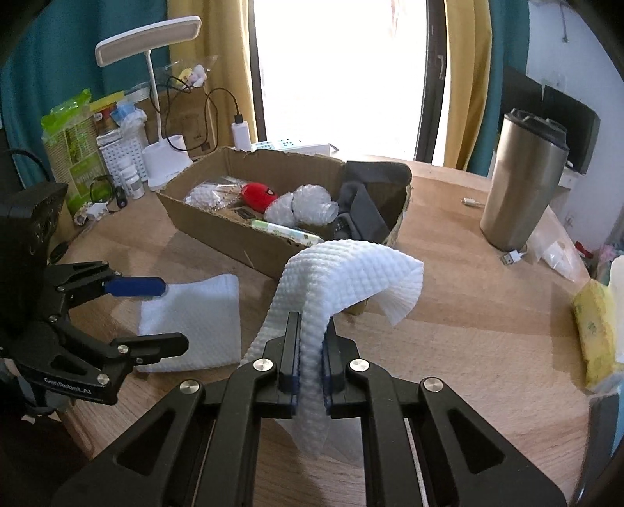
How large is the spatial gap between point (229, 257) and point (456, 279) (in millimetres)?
238

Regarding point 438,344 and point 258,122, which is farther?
point 258,122

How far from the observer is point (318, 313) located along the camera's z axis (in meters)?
0.098

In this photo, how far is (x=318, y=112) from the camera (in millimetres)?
1110

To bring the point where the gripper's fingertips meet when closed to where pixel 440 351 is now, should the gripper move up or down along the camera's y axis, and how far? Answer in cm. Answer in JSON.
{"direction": "down", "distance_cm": 4.0}

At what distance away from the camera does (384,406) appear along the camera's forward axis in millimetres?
57

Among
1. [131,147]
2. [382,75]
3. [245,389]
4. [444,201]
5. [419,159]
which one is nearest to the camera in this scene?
[245,389]

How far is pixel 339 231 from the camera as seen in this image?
0.722 ft

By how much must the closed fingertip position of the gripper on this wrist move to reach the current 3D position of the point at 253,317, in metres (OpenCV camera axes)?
(-0.048, 0.016, 0.067)

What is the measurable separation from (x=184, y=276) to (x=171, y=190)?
114mm

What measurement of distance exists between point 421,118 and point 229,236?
1177 millimetres

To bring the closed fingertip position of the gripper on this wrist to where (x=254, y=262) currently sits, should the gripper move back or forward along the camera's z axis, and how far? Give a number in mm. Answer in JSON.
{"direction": "forward", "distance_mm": 90}

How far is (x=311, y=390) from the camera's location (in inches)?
3.55

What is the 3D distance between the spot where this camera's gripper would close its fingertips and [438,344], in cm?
11.5

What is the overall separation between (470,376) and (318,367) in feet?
0.458

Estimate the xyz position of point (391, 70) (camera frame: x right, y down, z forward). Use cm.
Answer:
(40.6, -90.3, 86.2)

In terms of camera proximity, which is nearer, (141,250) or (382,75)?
(141,250)

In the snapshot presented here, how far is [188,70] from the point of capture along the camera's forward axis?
359 millimetres

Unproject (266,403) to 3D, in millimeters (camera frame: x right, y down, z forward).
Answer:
(-13, 47, 65)

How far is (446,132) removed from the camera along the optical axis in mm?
687

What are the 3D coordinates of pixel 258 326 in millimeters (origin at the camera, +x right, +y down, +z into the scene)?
(-41, 59, 190)

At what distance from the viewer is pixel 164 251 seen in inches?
10.35

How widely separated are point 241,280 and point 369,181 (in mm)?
153

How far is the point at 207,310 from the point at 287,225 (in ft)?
0.362

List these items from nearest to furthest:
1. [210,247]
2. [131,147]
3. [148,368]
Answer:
[148,368] → [210,247] → [131,147]

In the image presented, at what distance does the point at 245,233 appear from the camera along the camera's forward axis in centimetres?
18.2
